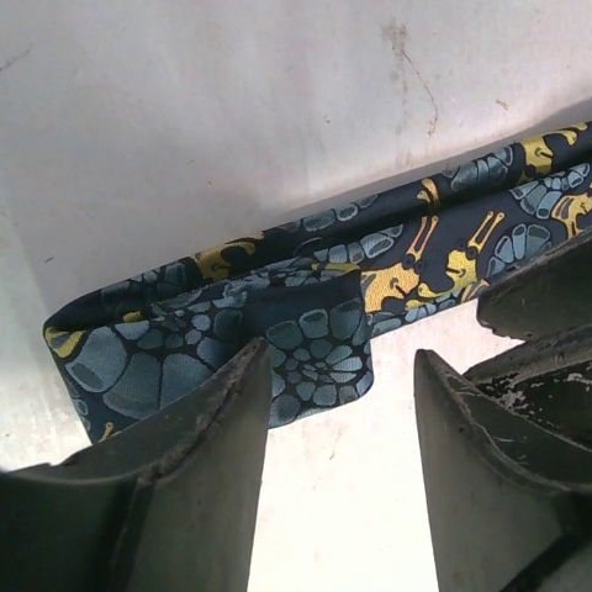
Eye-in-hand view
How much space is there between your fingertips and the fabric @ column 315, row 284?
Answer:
0.9 inches
